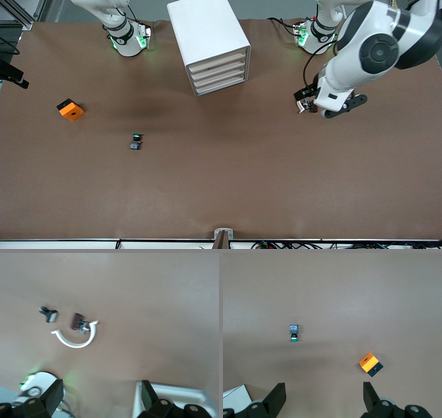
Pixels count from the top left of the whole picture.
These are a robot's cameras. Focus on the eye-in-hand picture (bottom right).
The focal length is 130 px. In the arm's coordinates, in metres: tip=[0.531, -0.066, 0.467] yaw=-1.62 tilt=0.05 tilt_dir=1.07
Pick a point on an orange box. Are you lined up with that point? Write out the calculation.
Orange box: at (370, 364)
Where the gripper would land: (334, 339)
Gap right in the picture ≈ 0.158 m
Gap up in the picture ≈ -0.101 m
Picture right, in the arm's axes = (cos(yaw), sin(yaw)) = (cos(-1.62), sin(-1.62)) = (-0.049, -0.999)
Picture up, in the arm's axes = (-sin(yaw), cos(yaw)) = (0.999, -0.049)
Move = gap right × picture right + gap up × picture up = 0.158 × (-0.049, -0.999) + (-0.101) × (0.999, -0.049) = (-0.109, -0.153) m
Goal = tip + move = (0.531, -0.066) + (-0.109, -0.153) = (0.422, -0.219) m
Distance to move = √((-0.109)² + (-0.153)²) = 0.188 m
Lined up (within 0.02 m)? 0.188 ≥ 0.02, so no
